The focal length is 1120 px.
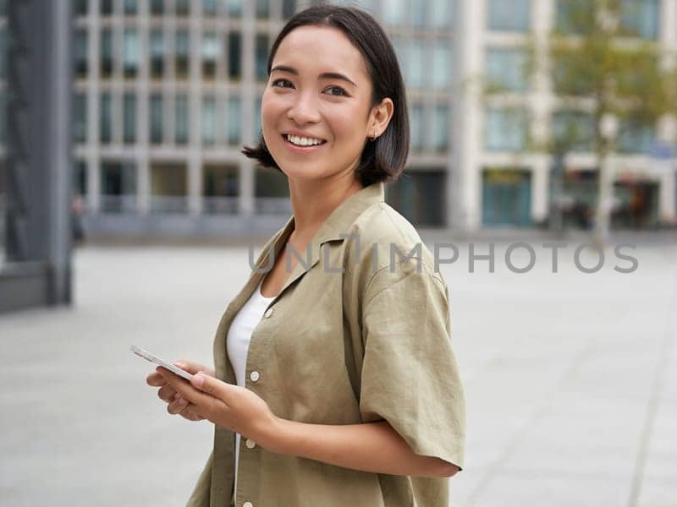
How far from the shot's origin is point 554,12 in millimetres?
59136

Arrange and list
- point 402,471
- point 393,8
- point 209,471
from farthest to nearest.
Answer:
point 393,8 > point 209,471 > point 402,471

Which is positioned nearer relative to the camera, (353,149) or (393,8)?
(353,149)

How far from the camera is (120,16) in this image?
60920 millimetres

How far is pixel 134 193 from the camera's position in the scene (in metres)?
62.3

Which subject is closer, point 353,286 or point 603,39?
point 353,286

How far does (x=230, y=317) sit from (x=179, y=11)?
60458mm

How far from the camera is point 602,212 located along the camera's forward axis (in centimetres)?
3489

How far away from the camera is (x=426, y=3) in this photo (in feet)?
202

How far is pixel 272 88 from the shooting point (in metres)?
1.92

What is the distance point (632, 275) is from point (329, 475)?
82.5ft

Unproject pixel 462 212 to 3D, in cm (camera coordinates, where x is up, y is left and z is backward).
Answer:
(214, -647, -5818)

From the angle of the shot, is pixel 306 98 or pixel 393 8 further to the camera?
pixel 393 8

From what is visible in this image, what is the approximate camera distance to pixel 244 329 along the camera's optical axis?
2005mm

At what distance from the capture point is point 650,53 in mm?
38299

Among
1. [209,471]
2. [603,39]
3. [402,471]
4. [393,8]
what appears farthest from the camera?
[393,8]

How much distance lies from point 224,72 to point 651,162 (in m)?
23.7

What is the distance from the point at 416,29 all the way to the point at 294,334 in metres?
61.4

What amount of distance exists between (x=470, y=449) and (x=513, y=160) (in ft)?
174

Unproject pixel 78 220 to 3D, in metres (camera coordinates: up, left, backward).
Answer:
(0.95, 7.57, -33.61)

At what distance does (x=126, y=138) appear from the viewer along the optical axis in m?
61.8

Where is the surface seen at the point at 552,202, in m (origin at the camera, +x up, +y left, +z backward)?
(2.76, -11.47, -59.52)

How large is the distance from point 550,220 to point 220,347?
5577 centimetres
